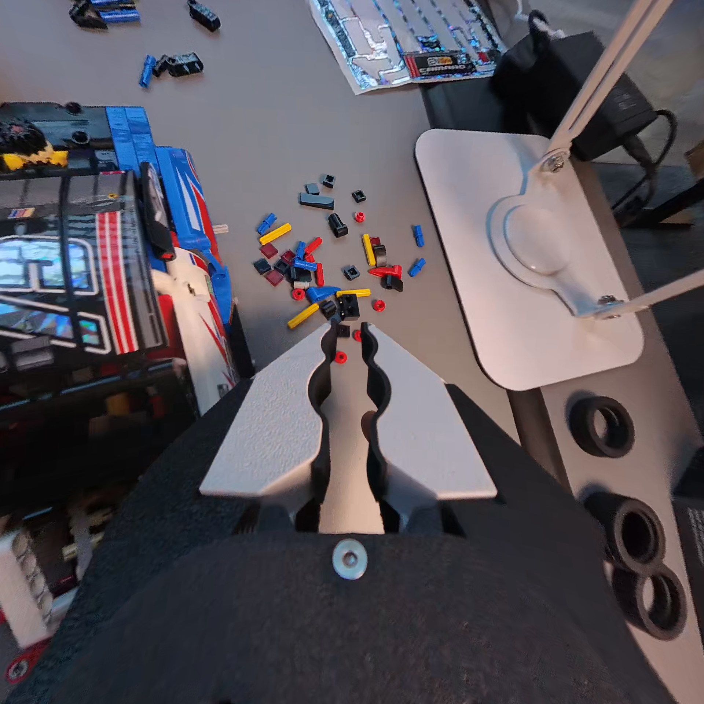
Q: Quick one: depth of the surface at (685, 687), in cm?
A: 19.0
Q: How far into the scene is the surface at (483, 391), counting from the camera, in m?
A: 0.207
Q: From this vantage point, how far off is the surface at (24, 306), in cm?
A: 9.4
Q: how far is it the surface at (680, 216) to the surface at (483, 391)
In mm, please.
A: 2139
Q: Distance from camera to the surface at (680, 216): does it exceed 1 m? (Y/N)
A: Y
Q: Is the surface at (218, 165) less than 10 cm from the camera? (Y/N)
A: N
